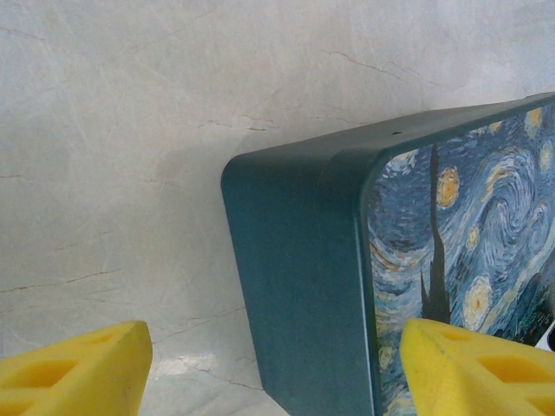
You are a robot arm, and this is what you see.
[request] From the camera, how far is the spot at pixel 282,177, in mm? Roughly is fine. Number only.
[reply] 99
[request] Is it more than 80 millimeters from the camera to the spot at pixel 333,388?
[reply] Yes.
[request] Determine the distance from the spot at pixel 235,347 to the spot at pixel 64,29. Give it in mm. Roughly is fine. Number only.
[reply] 137
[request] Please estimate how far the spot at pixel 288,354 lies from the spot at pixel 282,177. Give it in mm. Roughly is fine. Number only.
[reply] 70
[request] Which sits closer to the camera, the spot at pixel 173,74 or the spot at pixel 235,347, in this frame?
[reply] spot at pixel 173,74
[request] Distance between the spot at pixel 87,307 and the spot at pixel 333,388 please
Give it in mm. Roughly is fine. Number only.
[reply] 86
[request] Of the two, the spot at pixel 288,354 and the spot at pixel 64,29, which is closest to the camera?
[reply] spot at pixel 64,29
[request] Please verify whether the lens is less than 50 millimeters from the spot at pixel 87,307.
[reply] No.
